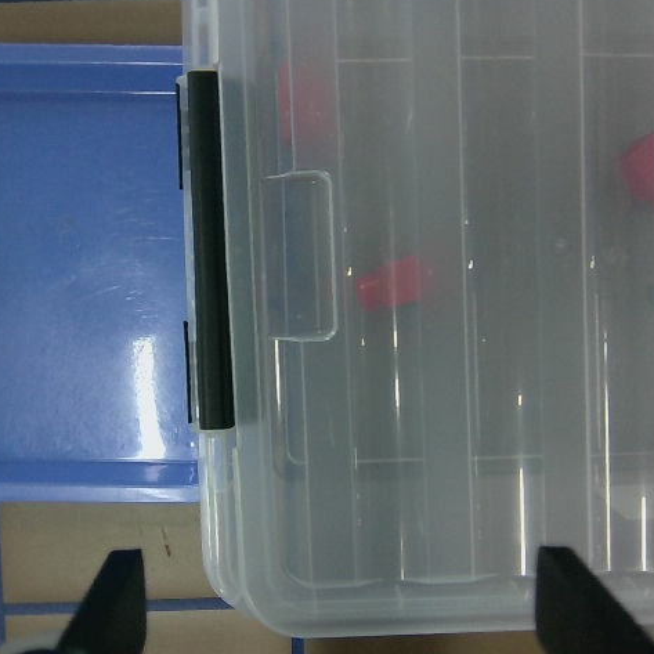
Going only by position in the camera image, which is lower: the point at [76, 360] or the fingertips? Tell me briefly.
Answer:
The fingertips are lower in the camera image.
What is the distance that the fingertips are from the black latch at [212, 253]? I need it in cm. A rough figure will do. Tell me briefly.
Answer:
Something like 19 cm.
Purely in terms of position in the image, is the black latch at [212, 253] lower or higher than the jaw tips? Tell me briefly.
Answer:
The black latch at [212, 253] is higher in the image.
